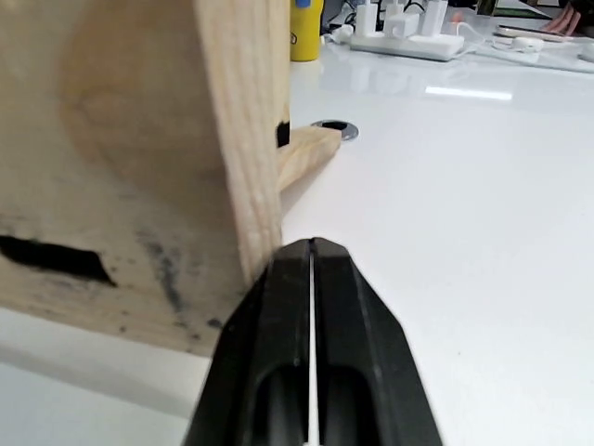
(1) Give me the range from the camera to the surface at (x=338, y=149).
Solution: 30.9 cm
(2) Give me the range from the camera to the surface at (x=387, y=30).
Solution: 59.1 cm
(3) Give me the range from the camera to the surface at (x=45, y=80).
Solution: 6.8 cm
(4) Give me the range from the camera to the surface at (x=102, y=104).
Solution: 6.8 cm
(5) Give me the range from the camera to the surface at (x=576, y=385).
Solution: 13.2 cm
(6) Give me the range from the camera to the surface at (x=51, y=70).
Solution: 6.6 cm
